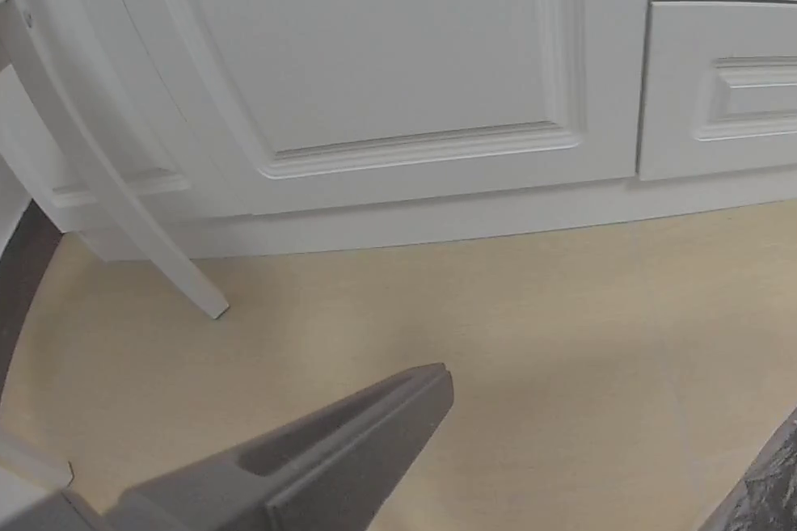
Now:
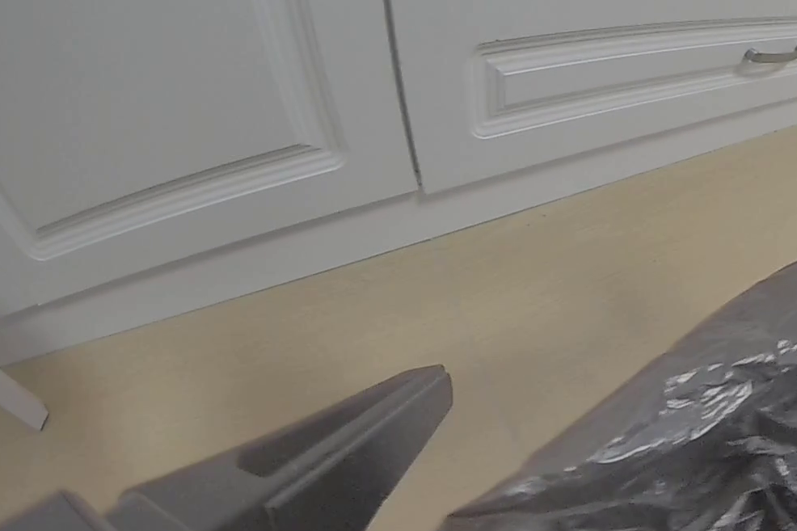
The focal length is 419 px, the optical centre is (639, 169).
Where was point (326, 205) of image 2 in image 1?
[553, 176]
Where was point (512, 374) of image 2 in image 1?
[684, 353]
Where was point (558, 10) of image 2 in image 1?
[785, 36]
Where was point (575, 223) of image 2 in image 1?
[757, 231]
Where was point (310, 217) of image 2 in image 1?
[536, 184]
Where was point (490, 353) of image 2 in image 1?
[667, 331]
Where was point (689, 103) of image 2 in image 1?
out of view
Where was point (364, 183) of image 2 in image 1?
[590, 162]
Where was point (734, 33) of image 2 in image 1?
out of view
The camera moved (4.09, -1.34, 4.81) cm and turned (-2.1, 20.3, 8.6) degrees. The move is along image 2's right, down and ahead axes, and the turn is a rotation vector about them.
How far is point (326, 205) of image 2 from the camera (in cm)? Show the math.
In image 1: (553, 176)
Lens distortion: too large to triangulate
Estimated depth ≈ 28.5 cm
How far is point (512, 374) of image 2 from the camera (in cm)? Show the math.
In image 1: (684, 353)
Lens distortion: too large to triangulate
Estimated depth ≈ 32.4 cm
